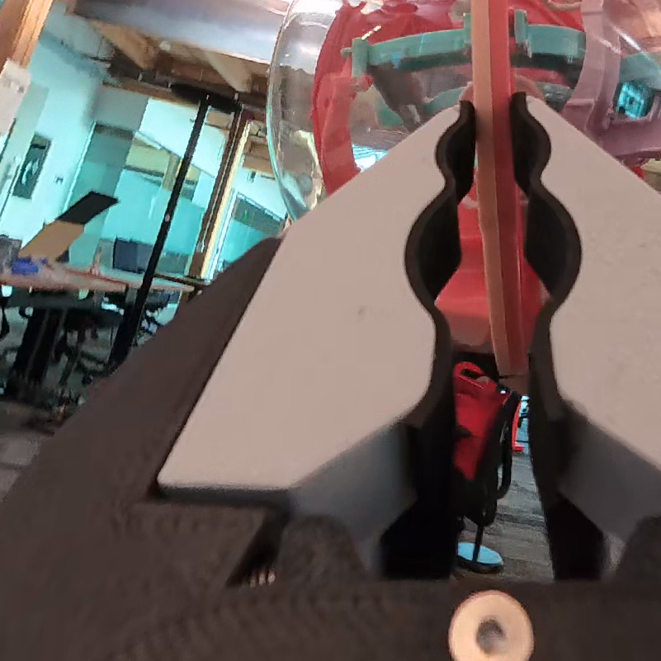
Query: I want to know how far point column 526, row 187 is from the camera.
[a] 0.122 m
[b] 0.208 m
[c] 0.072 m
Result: a
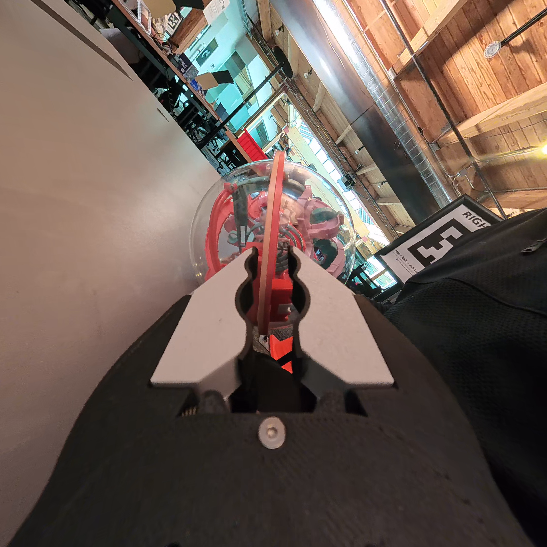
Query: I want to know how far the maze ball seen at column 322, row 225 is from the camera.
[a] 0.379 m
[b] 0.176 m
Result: b
